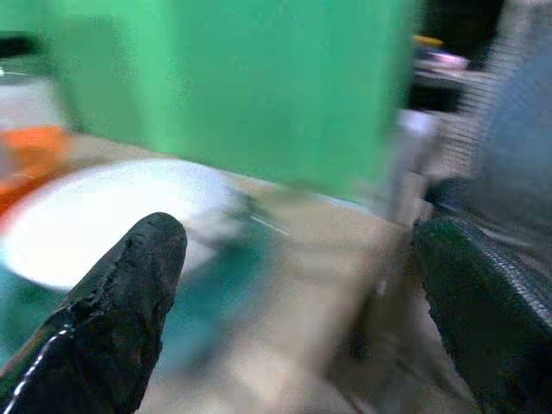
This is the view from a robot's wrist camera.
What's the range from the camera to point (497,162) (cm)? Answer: 52.7 cm
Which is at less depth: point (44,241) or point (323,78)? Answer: point (44,241)
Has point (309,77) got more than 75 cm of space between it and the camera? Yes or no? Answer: no
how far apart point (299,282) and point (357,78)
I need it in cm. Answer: 17.8 cm
